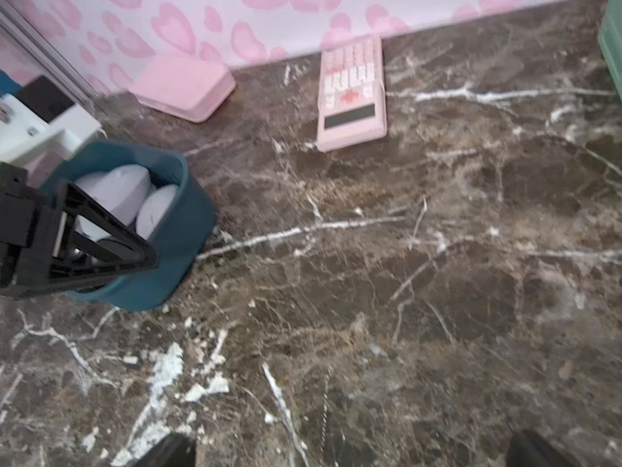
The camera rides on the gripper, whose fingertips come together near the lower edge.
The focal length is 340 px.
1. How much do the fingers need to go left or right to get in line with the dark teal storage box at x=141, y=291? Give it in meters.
0.200 m left
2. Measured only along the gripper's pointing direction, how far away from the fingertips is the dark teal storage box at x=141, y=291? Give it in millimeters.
213 mm
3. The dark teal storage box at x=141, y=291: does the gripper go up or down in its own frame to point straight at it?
down
